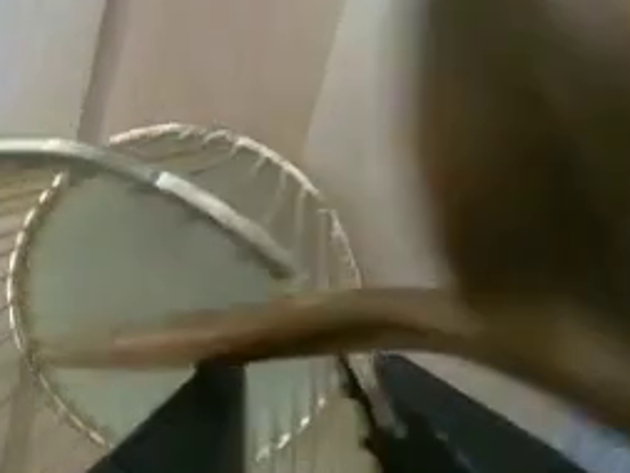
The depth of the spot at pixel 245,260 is 17.0cm.
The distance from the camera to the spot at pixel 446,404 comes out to 8.9cm.
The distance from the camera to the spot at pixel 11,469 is 18.7cm.
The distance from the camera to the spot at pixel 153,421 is 8.2cm.
